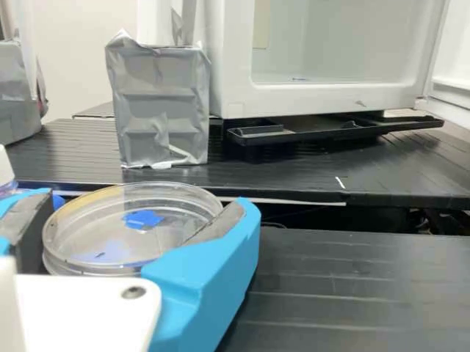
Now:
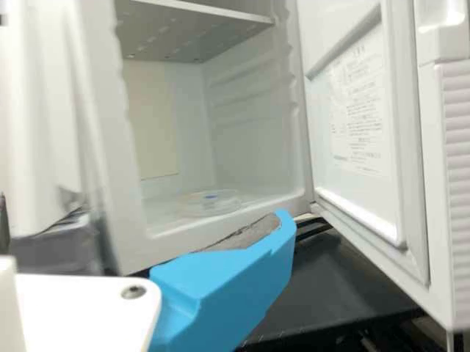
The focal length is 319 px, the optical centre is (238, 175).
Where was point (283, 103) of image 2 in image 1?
out of view
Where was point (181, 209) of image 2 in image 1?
[272, 78]
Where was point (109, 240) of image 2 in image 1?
[214, 79]
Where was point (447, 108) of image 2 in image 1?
out of view
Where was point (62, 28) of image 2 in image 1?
out of view
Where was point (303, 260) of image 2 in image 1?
[401, 149]
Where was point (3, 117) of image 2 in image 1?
out of view
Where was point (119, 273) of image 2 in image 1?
[219, 114]
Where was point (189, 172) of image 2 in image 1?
[277, 50]
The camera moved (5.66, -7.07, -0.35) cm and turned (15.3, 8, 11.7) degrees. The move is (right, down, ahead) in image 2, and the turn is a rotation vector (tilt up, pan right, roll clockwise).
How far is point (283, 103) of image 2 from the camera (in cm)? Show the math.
Match in image 1: out of view, so can't triangulate
Depth by eye: about 52.8 cm
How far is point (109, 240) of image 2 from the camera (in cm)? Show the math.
Match in image 1: (214, 79)
Lens distortion: small
With the camera's turn undone = (214, 79) rotated by (-15.3, -8, -11.7) degrees = (160, 177)
Parallax in y = 177 - 240 = -63 px
Pixels from centre = 177 - 175 = 2 px
Depth = (focal length * move down - pixels from centre * move ahead) / parallax = (319 * (-7.07) - 2 * (-0.35)) / (-63) = (-2255.33 - (-0.7)) / (-63) = -2254.63 / (-63) = 35.8 cm
